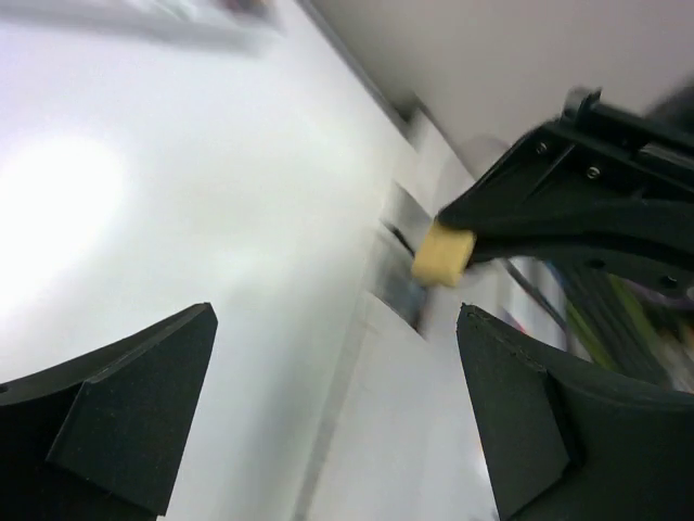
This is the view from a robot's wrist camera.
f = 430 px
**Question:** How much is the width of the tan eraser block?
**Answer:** 0.024 m

